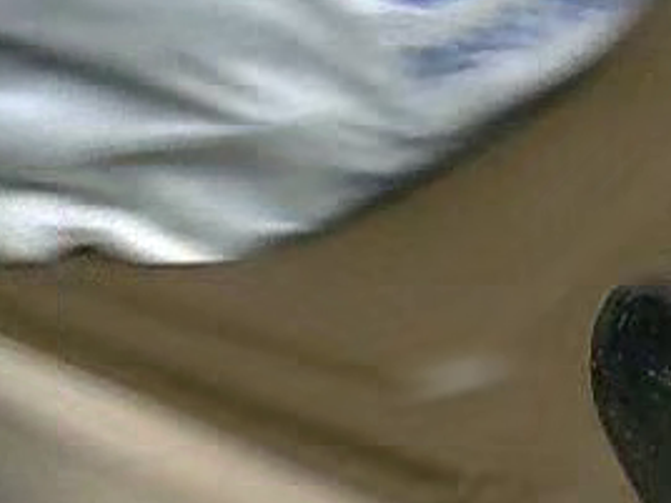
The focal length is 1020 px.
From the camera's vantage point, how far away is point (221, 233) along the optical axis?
0.337 m

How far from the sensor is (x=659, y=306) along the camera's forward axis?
0.308 ft

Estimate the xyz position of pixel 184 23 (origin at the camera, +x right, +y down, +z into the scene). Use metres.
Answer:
(-0.046, -0.069, 0.303)

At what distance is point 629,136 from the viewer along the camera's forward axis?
360 mm

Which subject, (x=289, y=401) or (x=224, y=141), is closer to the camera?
(x=289, y=401)

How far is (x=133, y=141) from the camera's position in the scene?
1.042 feet

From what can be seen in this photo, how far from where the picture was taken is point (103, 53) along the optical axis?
307 mm

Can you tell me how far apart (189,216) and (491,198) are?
0.099 meters

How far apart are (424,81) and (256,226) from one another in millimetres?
80

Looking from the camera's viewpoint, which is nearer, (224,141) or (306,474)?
(306,474)

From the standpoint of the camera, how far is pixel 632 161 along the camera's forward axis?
1.121 ft

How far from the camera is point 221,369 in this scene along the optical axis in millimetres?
267

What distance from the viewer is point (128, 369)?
0.266 m

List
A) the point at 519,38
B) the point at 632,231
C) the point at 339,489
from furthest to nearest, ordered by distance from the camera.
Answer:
1. the point at 519,38
2. the point at 632,231
3. the point at 339,489

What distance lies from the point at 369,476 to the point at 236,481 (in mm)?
35

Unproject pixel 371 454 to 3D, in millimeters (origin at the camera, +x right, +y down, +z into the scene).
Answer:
(7, 45, 225)

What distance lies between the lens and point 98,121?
1.042ft

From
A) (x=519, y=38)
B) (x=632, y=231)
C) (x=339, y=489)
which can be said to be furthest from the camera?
(x=519, y=38)

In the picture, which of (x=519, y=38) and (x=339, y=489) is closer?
(x=339, y=489)

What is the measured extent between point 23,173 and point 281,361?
0.414 feet

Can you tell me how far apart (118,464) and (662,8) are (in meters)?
0.328

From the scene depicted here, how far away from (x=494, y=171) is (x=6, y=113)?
0.167 m

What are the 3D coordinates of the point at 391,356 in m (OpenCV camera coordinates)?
(0.014, 0.027, 0.263)
